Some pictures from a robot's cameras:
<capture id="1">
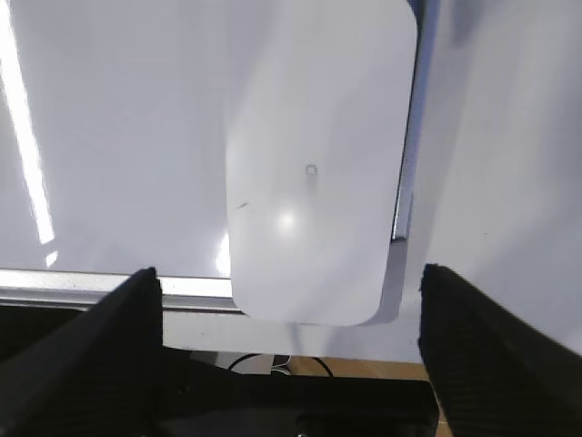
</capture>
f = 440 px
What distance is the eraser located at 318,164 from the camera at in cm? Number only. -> 16
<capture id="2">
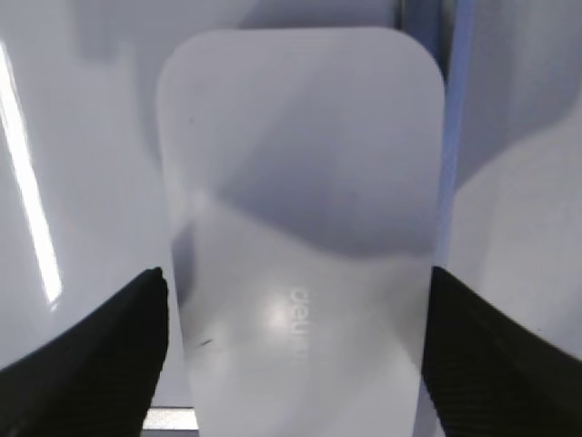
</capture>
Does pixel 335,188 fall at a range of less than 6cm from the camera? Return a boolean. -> False
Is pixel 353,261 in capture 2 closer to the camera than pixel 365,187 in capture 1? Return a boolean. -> True
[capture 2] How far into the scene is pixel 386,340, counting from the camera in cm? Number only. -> 12
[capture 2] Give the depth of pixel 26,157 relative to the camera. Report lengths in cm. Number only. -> 14
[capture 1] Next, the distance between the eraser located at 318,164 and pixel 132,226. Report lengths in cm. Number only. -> 10
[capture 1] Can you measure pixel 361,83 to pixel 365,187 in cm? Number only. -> 4
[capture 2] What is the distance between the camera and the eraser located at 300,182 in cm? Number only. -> 10
